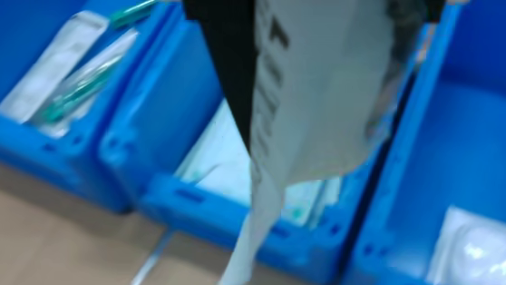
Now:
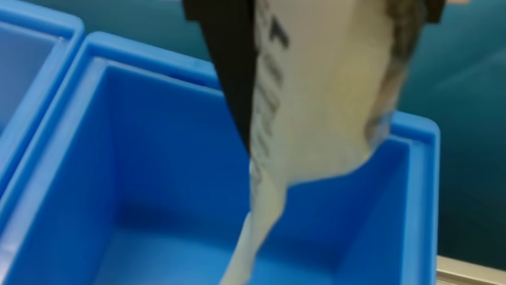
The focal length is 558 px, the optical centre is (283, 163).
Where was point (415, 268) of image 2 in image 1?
out of view
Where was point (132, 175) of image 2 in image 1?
[453, 40]
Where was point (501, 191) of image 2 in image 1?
out of view
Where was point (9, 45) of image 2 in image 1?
out of view
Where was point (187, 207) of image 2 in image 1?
[481, 67]
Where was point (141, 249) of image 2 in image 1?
[443, 96]
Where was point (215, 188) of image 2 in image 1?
out of view
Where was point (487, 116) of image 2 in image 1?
out of view
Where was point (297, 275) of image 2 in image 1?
out of view
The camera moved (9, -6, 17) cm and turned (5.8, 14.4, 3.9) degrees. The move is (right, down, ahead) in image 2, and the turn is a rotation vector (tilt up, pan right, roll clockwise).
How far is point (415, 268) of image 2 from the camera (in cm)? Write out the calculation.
Same point in image 1: out of view, so can't triangulate
Estimated depth ≈ 20.6 cm
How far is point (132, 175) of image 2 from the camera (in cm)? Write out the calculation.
Same point in image 1: (453, 40)
Lens distortion: small
Without the rotation = (453, 40) rotated by (-5.8, -14.4, -3.9) degrees = (300, 96)
Shift in x = 300 - 132 = 168 px
Pixels from centre = 300 - 283 = 17 px
Depth = (focal length × move right - pixels from centre × move ahead) / shift = (558 × 9 - 17 × 17) / 168 = (5022 - 289) / 168 = 4733 / 168 = 28.2 cm
